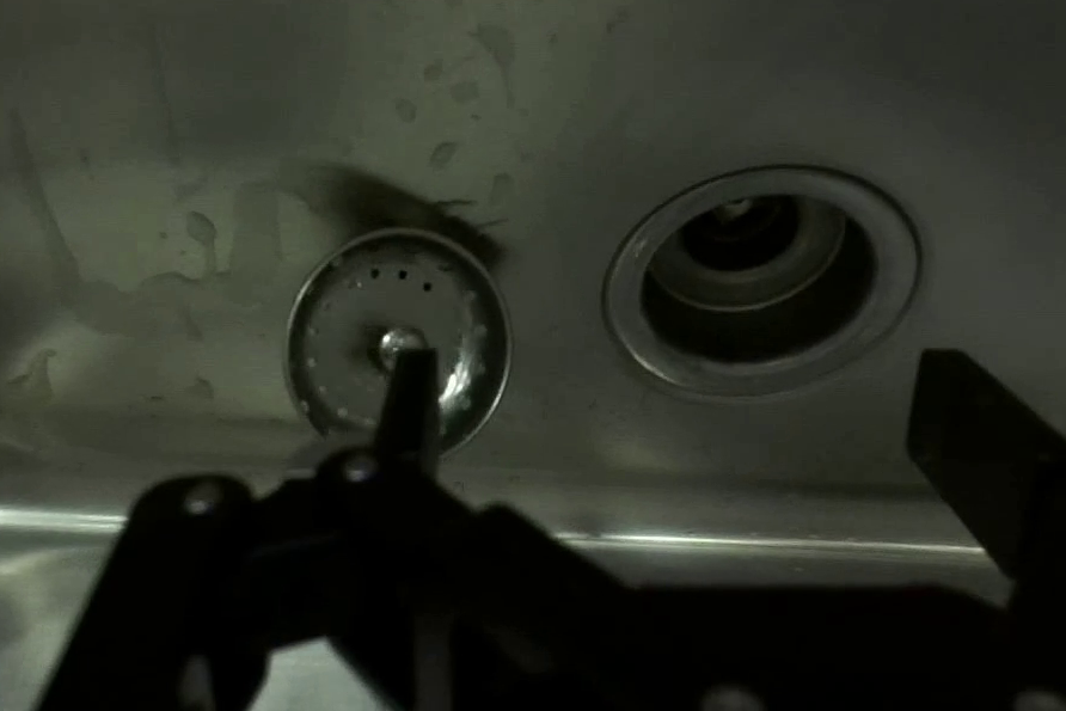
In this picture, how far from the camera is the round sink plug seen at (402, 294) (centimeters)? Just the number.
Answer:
32.1
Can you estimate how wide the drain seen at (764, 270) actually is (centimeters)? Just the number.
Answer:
11.4
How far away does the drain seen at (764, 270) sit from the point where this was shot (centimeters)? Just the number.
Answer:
34.1
